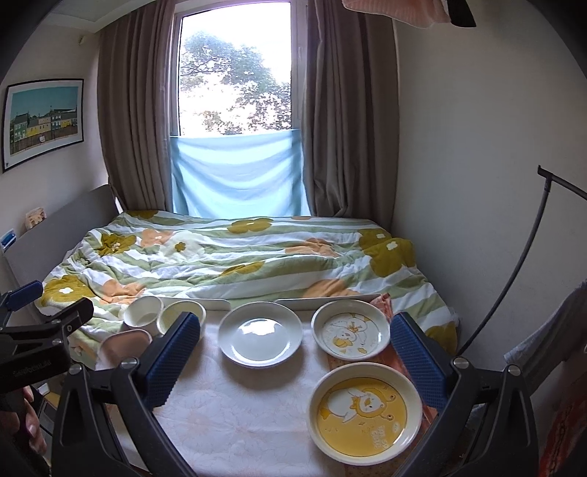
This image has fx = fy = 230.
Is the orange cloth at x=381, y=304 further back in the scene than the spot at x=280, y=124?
No

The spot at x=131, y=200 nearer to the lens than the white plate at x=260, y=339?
No

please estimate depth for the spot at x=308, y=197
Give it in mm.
1575mm

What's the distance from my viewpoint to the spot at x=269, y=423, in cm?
29.1cm

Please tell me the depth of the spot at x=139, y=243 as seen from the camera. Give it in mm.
1110mm

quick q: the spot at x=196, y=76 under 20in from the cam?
No

